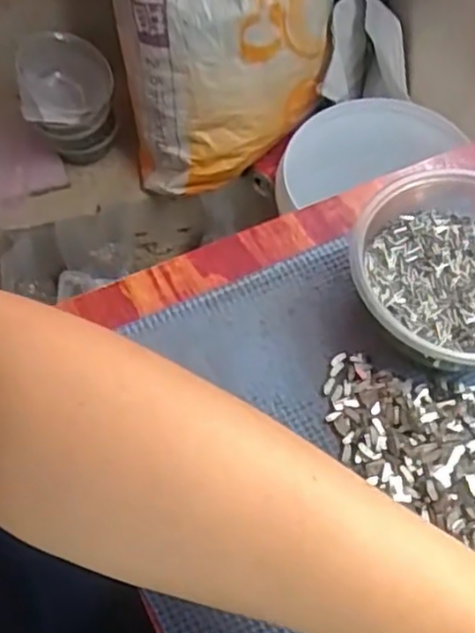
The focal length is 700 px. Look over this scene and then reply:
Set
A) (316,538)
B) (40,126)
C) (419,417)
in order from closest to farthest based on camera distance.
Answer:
(316,538), (419,417), (40,126)

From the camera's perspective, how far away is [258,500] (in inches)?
8.83

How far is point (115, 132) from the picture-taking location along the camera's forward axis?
3.707 feet

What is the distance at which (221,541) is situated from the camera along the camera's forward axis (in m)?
0.228

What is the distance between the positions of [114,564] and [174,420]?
6.7cm

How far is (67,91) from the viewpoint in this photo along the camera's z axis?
1106mm

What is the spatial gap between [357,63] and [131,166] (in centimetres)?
37.7

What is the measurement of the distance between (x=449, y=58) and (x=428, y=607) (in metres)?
0.985

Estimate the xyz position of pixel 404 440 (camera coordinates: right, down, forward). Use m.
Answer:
(0.083, 0.063, 0.343)

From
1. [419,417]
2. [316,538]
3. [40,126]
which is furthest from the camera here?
[40,126]

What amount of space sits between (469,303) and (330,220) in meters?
0.114

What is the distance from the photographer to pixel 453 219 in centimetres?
39.5

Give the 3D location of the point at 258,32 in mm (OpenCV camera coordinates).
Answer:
(27, -351, 928)

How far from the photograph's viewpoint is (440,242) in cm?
38.4

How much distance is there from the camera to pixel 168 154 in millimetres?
1054

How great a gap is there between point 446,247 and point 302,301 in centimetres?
8.2

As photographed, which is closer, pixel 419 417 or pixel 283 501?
pixel 283 501

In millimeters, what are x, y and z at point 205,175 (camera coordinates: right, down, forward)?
(-47, -202, 1059)

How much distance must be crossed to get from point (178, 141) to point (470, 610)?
2.979 ft

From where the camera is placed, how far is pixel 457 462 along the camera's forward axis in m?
0.333

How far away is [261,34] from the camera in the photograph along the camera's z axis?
3.056 feet

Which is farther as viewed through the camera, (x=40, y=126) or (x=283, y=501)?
(x=40, y=126)
